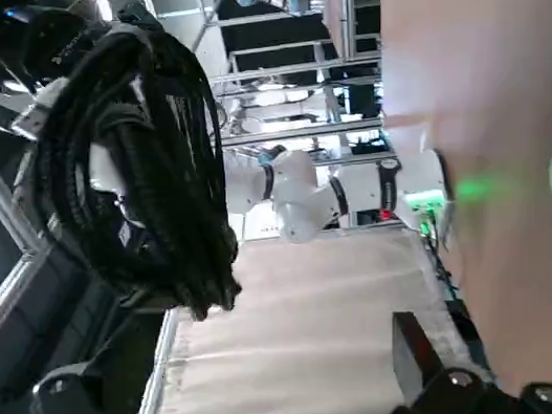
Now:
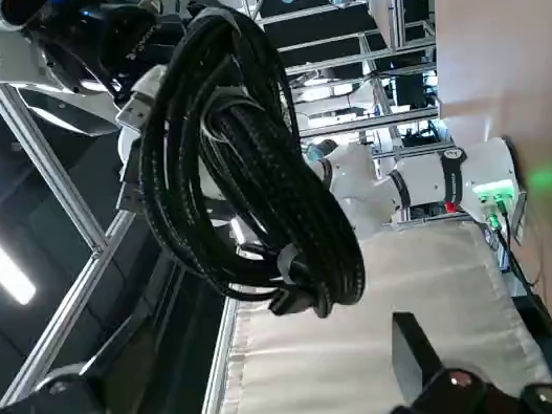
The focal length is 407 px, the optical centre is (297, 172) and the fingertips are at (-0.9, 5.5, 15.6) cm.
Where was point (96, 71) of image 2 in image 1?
[17, 73]
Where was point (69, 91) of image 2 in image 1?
out of view
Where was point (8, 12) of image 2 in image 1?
out of view
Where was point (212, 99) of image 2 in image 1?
[103, 115]
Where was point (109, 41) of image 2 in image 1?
[33, 44]
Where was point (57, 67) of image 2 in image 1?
out of view
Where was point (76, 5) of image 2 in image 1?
[0, 5]
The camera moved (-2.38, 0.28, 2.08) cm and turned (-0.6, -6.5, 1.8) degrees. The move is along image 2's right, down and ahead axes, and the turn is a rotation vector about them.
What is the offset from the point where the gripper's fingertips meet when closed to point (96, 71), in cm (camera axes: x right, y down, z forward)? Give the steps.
Match in image 1: (17, 73)
Lens distortion: small, but the point shifts too little to triangulate reliably
Depth by eye: about 26.2 cm
Right of the camera: about -13.1 cm
Down from the camera: about -6.6 cm
From the fingertips = (right, down, depth) - fingertips = (-13.1, -6.6, 26.2) - (-0.9, 5.5, 15.6) = (-12.2, -12.1, 10.6) cm
Would closing now pinch that exact spot? no
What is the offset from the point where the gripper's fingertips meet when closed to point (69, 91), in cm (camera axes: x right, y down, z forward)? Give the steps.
Match in image 1: out of view, so can't triangulate
Depth by eye: about 31.5 cm
Right of the camera: about -17.8 cm
Down from the camera: about -6.3 cm
From the fingertips = (right, down, depth) - fingertips = (-17.8, -6.3, 31.5) - (-0.9, 5.5, 15.6) = (-16.9, -11.8, 15.9) cm
Would closing now pinch that exact spot? no
